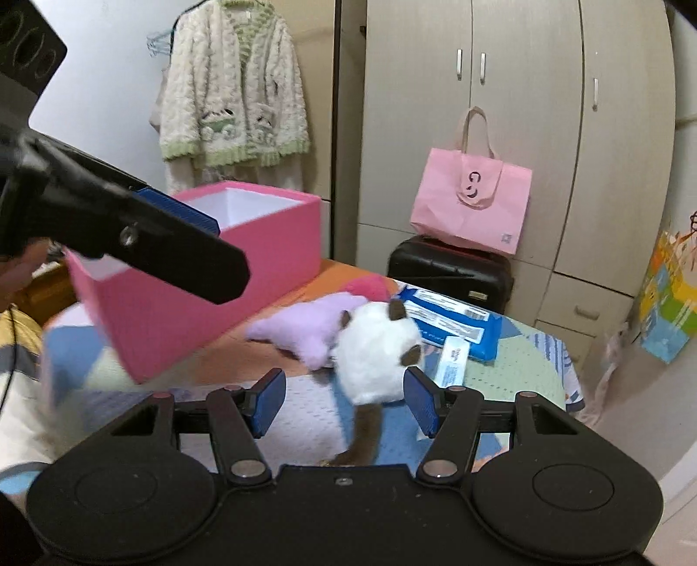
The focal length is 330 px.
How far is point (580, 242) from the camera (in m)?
0.809
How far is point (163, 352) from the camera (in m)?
0.268
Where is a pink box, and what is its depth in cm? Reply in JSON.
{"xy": [153, 323], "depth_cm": 25.0}
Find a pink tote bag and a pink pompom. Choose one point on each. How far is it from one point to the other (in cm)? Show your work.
Pink tote bag: at (470, 199), depth ≈ 82.4 cm
Pink pompom: at (371, 288), depth ≈ 35.4 cm
Offset in the image plane ≈ 42.2 cm
Depth offset = 82.4 - 35.4 = 47.0 cm
Distance = sqrt(offset in the image plane^2 + depth offset^2) = sqrt(42.2^2 + 47.0^2) = 63.2 cm
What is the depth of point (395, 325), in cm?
24.0
